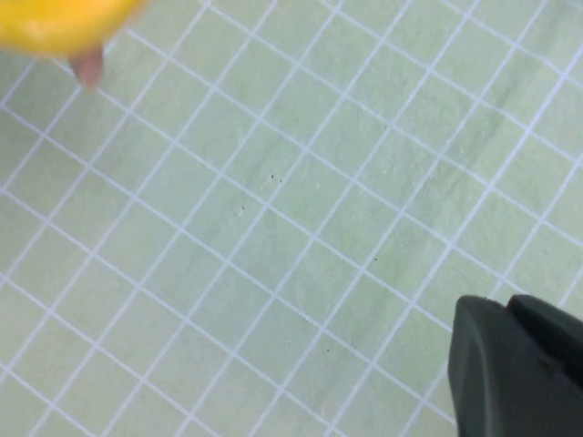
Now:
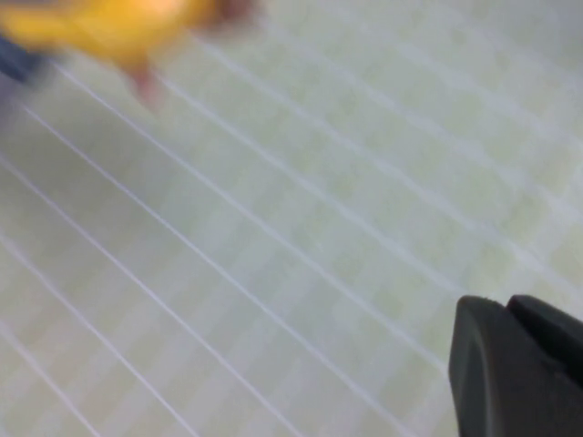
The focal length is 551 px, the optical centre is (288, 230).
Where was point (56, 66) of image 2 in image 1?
out of view
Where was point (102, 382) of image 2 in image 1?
[46, 348]
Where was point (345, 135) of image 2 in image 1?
[285, 41]
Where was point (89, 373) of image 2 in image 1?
[30, 339]
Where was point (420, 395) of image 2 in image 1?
[383, 328]
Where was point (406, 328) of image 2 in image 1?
[366, 262]
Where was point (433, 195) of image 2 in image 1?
[387, 112]
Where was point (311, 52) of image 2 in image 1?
out of view
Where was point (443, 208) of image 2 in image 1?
[398, 127]
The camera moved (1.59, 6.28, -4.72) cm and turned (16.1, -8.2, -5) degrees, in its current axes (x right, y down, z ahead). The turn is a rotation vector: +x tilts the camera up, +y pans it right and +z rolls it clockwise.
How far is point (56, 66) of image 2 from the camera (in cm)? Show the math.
Same point in image 1: out of view, so can't triangulate
Depth by eye: about 55.4 cm
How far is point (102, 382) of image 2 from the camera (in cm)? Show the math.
Same point in image 1: (46, 348)
Lens distortion: small
Corrected for the turn = (46, 348) rotated by (-16.1, 8.2, 5) degrees = (100, 493)
Disparity in y = 493 - 382 = 111 px
Pixels from centre = 493 - 230 = 263 px
Depth = (focal length * move down - pixels from centre * move ahead) / disparity = (551 * 6.28 - 263 * (-4.72)) / 111 = (3460.28 - (-1241.36)) / 111 = 4701.64 / 111 = 42.4 cm
